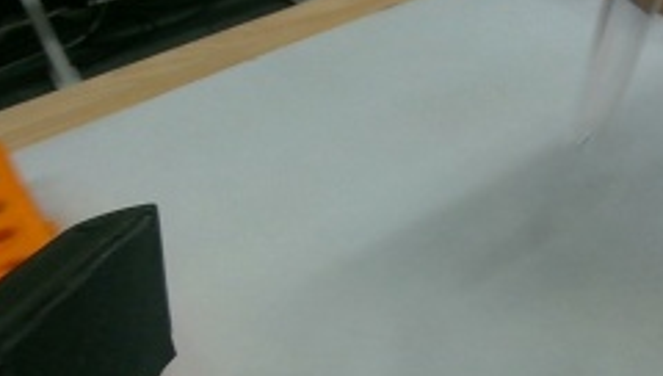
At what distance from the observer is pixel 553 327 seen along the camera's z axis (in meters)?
0.243

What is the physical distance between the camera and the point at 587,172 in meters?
0.313

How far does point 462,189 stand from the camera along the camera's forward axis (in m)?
0.315

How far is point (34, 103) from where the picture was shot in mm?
470

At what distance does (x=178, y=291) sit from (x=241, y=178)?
0.082 meters

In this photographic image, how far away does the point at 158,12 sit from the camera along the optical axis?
2.016 metres

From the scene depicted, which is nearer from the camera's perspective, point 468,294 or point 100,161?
point 468,294

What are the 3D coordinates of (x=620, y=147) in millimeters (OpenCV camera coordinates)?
(163, -23, 326)

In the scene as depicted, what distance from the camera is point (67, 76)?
1.676 meters

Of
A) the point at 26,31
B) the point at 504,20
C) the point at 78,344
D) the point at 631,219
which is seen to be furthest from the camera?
the point at 26,31

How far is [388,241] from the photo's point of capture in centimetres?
29.3

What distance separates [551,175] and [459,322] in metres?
0.110

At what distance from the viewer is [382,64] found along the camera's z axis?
0.420m

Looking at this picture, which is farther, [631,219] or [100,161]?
[100,161]

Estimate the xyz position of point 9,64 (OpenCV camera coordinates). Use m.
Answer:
(-0.941, -0.360, 1.869)

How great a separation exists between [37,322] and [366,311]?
8.19 inches

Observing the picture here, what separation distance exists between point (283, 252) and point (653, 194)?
0.191 m

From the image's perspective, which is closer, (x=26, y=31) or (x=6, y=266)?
(x=6, y=266)

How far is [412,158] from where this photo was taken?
33.8 cm

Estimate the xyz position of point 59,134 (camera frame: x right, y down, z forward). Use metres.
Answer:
(-0.170, -0.034, 0.397)

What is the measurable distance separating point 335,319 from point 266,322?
0.100 feet

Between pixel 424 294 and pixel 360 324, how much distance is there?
0.032 meters

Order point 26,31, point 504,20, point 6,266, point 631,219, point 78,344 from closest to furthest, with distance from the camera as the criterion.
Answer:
point 78,344 → point 6,266 → point 631,219 → point 504,20 → point 26,31
